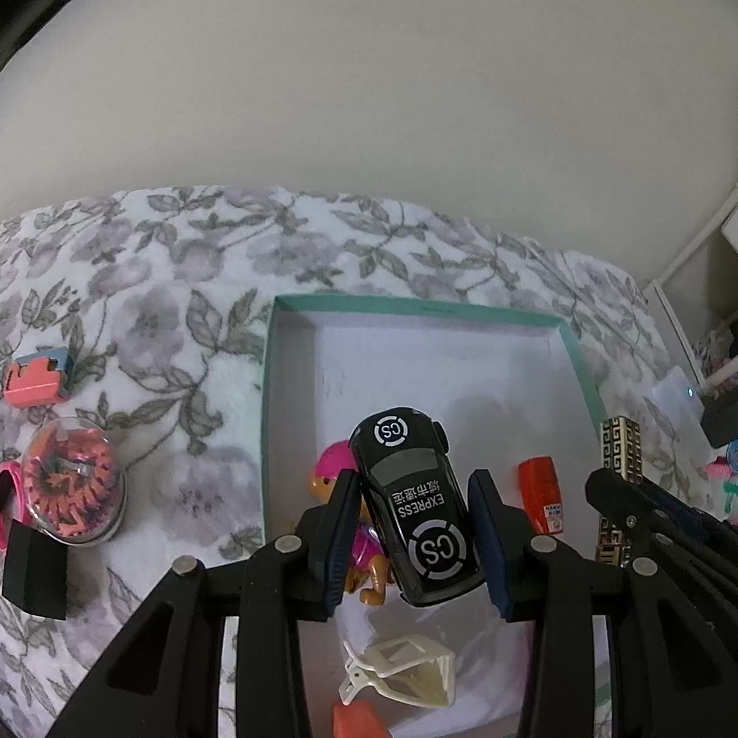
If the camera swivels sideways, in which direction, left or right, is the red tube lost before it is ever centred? left
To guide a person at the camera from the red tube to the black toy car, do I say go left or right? left
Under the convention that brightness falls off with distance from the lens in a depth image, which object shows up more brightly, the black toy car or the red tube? the black toy car
